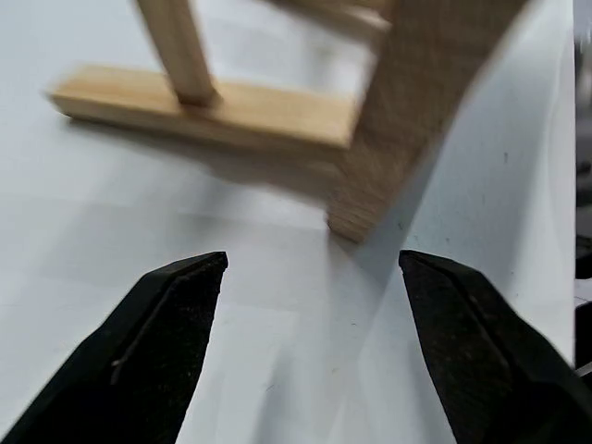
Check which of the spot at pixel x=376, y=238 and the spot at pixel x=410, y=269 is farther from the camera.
the spot at pixel x=376, y=238
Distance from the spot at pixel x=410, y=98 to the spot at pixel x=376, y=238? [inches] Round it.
~3 inches
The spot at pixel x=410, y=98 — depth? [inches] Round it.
~3 inches
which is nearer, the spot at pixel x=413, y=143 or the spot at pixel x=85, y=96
the spot at pixel x=413, y=143
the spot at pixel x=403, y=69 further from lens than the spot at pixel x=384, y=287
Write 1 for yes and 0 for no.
0
